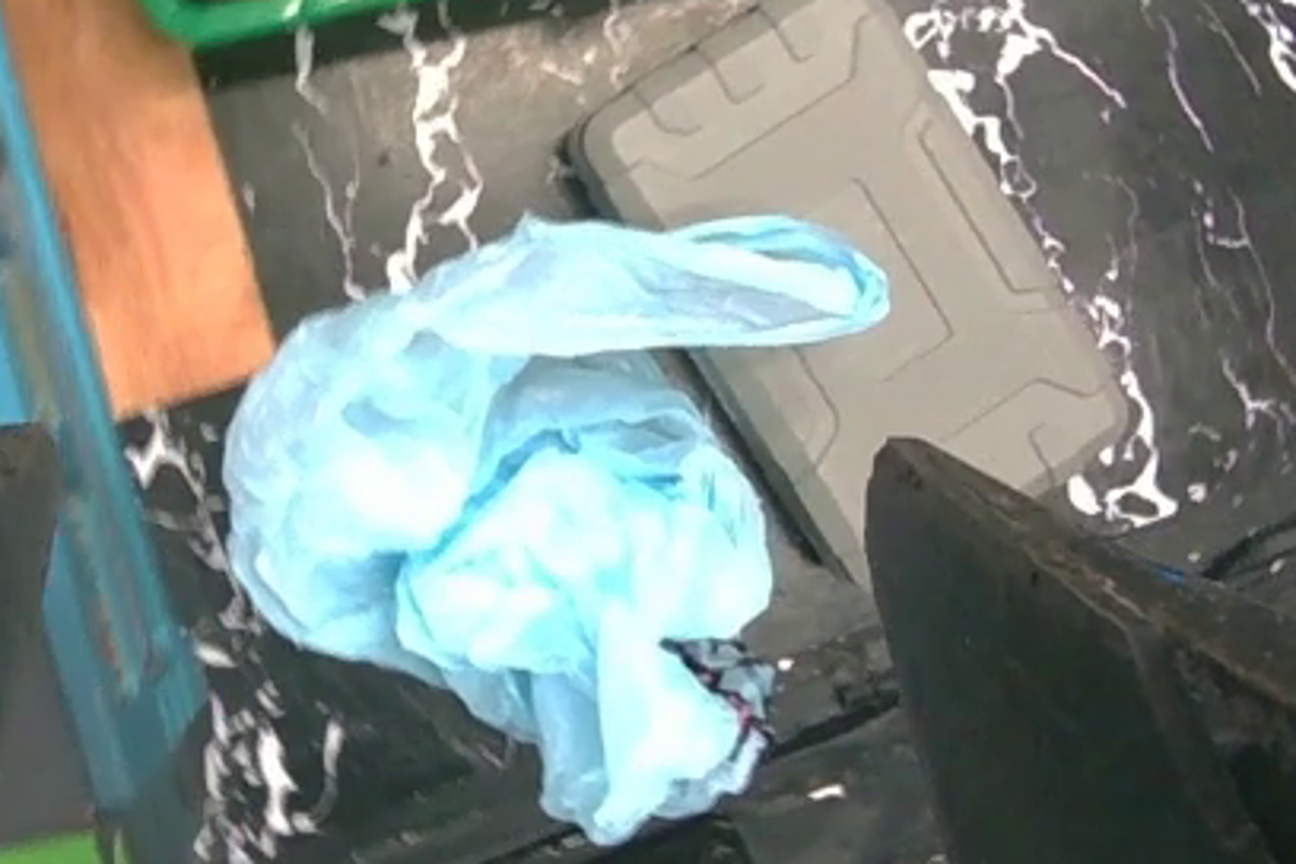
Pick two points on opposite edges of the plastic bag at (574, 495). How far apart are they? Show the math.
Physical size ~ 17.5 cm
Edges: (246, 401), (768, 551)
Size in the image = sqrt((768 - 246)**2 + (551 - 401)**2) = 543 px
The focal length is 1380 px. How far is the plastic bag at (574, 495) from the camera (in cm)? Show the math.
Distance = focal length * physical size / size in the image = 1380 * 17.5 / 543 = 44.5 cm
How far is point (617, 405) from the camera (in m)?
0.480
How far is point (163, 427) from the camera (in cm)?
50.5
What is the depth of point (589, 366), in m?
0.493
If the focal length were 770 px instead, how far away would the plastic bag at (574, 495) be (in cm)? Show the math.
Distance = focal length * physical size / size in the image = 770 * 17.5 / 543 = 24.8 cm
